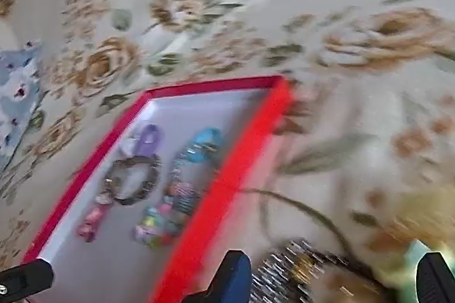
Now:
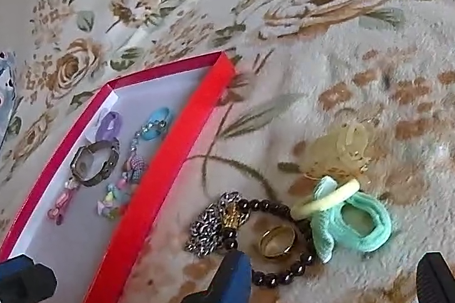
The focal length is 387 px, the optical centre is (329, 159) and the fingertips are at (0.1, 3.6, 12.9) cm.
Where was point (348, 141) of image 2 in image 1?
[441, 204]
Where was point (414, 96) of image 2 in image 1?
out of view
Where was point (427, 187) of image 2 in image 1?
out of view
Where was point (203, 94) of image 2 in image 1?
[258, 119]
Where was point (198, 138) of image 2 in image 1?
[253, 169]
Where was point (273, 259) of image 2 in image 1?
out of view
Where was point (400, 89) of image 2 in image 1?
out of view
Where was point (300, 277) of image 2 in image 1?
out of view
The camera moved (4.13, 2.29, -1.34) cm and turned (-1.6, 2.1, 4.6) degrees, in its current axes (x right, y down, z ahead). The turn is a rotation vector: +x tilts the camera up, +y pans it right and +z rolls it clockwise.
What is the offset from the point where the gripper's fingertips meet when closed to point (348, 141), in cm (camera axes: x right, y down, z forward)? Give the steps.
Match in image 1: (441, 204)
Lens distortion: small
With the camera's turn undone = (441, 204) rotated by (1.6, -2.1, -4.6) degrees = (428, 184)
Disparity in x = 428 - 348 = 80 px
Pixels from centre = 428 - 329 = 99 px
Depth = (focal length * move right - pixels from centre * move ahead) / disparity = (387 * 4.13 - 99 * (-1.34)) / 80 = (1598.31 - (-132.66)) / 80 = 1730.97 / 80 = 21.6 cm
Right of the camera = (x - centre x) * depth / focal length = (348 - 329) * 21.6 / 387 = 1.1 cm
Down from the camera = (y - centre y) * depth / focal length = (141 - 159) * 21.6 / 387 = -1.0 cm
Offset = (right, down, depth) - fingertips = (1.1, -1.0, 21.6) - (0.1, 3.6, 12.9) = (1.0, -4.6, 8.7) cm
Between the fingers? no
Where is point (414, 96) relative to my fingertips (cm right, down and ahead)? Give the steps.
Match in image 1: out of view, so can't triangulate
Depth ~ 23.8 cm
Right of the camera = (x - centre x) * depth / focal length = (414 - 329) * 23.8 / 387 = 5.2 cm
Down from the camera = (y - centre y) * depth / focal length = (96 - 159) * 23.8 / 387 = -3.9 cm
Offset = (right, down, depth) - fingertips = (5.2, -3.9, 23.8) - (0.1, 3.6, 12.9) = (5.1, -7.5, 10.9) cm
Between the fingers? no
